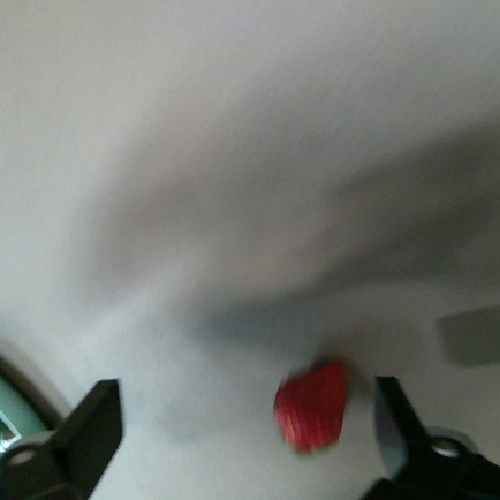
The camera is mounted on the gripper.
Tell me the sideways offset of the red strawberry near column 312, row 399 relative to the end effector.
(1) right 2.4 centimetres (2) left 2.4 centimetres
(1)

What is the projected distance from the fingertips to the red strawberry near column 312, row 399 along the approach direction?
0.8 centimetres

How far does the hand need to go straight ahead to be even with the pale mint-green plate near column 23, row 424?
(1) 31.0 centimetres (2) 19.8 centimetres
(2)

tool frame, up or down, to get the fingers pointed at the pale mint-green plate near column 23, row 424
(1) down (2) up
(1)

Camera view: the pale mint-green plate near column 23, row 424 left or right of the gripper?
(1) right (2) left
(2)

